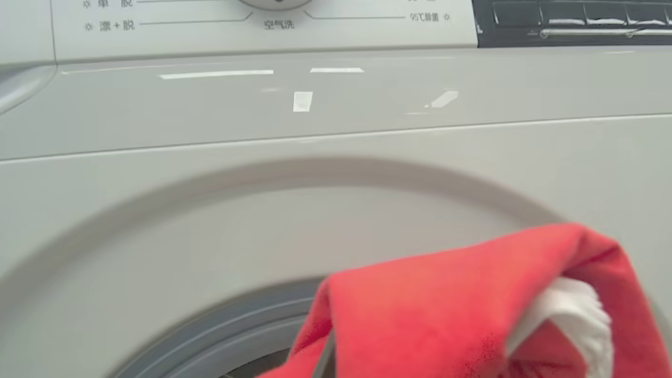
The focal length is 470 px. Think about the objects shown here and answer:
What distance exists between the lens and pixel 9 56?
0.627ft

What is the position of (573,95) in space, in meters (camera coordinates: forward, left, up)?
(0.224, -0.114, 0.045)

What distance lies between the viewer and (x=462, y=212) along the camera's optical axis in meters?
0.219

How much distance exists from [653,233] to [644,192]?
0.022 m

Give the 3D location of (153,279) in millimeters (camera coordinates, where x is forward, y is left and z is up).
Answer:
(201, 78, -39)

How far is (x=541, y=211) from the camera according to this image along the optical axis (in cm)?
22.0

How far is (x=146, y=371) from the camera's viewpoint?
0.202m

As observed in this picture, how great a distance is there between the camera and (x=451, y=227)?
0.219 metres

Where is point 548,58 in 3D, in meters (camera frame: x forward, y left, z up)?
(0.223, -0.100, 0.061)

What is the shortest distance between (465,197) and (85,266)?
16.8 cm

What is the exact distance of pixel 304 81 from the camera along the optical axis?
0.208 m

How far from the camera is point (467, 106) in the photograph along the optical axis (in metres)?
0.216

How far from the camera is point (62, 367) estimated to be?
197 millimetres

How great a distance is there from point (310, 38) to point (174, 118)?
0.214 feet

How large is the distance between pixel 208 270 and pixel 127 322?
0.041 meters

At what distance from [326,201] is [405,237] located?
0.040 metres

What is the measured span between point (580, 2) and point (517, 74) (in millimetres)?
50

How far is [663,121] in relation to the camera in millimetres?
230
